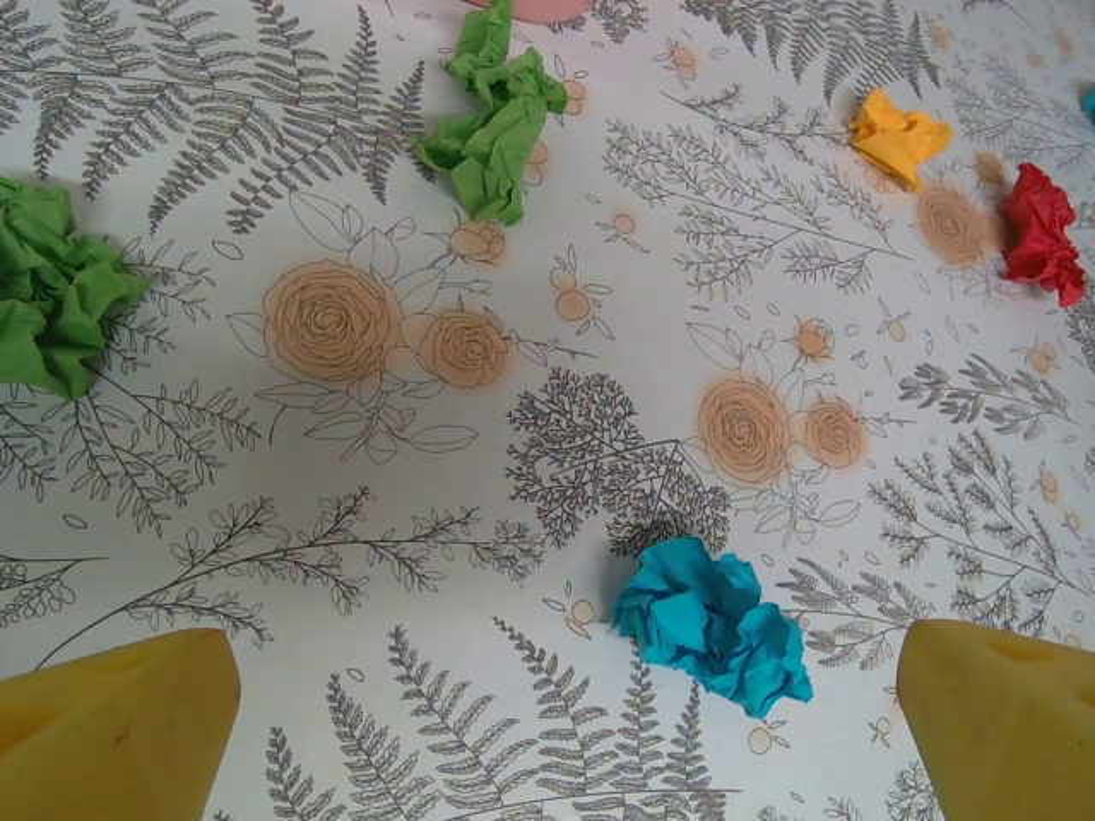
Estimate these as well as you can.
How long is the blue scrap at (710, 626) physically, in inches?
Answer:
2 inches
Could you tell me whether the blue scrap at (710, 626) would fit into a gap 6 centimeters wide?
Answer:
Yes
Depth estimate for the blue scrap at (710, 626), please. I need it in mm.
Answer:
201 millimeters
